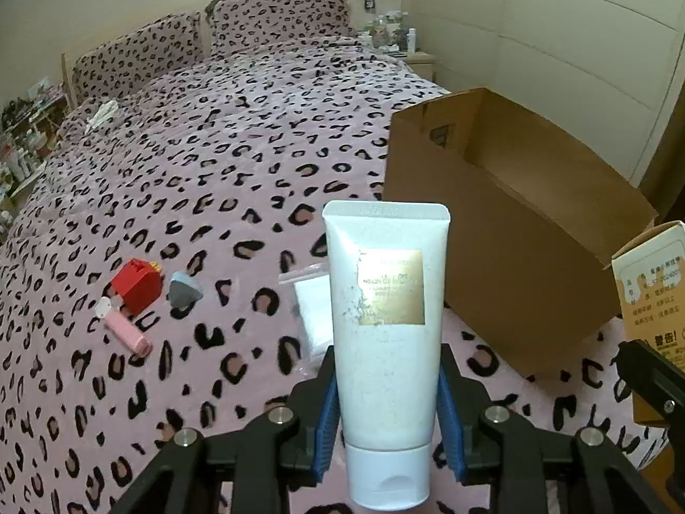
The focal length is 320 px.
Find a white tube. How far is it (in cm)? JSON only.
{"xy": [385, 334], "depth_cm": 9.4}
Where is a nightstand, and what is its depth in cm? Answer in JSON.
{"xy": [418, 56], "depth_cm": 148.7}
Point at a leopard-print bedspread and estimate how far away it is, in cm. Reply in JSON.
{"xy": [187, 181], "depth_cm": 46.7}
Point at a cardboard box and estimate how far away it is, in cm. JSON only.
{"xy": [502, 234], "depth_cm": 22.0}
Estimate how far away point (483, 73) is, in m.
1.267
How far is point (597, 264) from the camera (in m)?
0.167
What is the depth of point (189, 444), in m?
0.062
